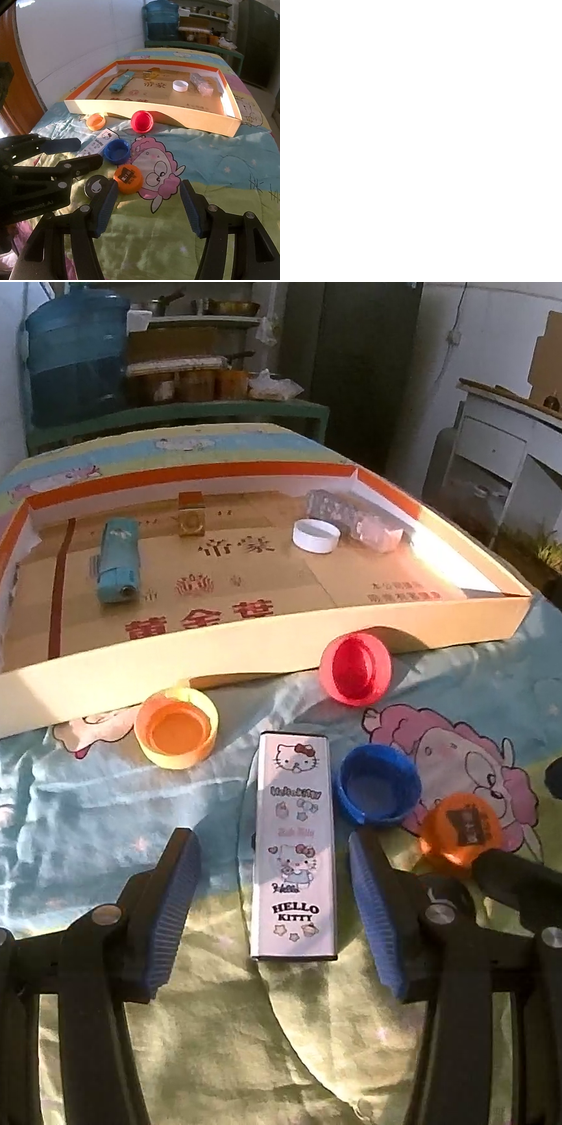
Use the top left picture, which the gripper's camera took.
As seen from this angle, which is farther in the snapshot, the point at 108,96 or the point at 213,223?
the point at 108,96

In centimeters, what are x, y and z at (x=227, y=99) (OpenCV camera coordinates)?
(15.8, -7.8, 19.8)

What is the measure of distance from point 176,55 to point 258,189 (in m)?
0.57

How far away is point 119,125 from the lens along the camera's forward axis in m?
0.19

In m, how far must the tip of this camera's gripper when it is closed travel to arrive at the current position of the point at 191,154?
0.06

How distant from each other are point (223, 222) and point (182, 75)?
1.084 ft

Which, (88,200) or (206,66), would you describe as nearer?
(88,200)

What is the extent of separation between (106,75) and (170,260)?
0.39 meters

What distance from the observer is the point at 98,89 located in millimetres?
284

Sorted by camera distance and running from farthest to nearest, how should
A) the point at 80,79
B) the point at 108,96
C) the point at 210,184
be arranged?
the point at 80,79 > the point at 108,96 > the point at 210,184

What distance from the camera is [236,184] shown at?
11.4 centimetres

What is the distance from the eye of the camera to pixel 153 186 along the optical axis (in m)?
0.13

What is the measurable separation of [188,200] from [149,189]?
50 millimetres

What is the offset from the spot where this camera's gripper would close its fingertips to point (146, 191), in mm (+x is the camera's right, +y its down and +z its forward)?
(-5, 8, 1)

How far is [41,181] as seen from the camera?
0.07m

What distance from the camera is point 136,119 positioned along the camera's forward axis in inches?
7.06

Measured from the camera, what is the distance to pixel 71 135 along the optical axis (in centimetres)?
19.8

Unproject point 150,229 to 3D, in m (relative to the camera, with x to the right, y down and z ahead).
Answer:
(0.008, 0.081, 0.101)

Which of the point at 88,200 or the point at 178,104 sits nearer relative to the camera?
the point at 88,200

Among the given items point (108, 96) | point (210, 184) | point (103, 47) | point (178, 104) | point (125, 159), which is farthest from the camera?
point (103, 47)

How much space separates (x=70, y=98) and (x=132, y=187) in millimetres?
215

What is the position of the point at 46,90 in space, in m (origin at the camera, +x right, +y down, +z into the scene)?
(-0.244, -0.132, 0.266)

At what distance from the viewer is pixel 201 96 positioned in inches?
8.88

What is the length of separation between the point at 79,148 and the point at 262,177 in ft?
0.83

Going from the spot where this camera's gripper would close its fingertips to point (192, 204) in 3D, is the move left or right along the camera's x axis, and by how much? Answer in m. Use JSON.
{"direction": "right", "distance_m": 0.024}

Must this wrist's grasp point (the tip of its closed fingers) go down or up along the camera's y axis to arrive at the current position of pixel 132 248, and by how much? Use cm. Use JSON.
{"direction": "down", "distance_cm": 5.3}

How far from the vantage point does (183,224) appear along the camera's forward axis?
0.10 m
